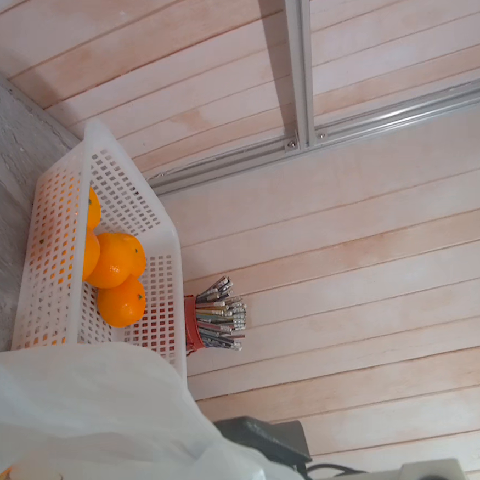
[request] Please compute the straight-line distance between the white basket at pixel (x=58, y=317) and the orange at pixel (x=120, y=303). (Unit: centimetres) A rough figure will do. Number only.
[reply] 17
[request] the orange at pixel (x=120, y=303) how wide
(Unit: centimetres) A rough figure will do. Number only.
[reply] 7
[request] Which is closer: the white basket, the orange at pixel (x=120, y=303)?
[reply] white basket
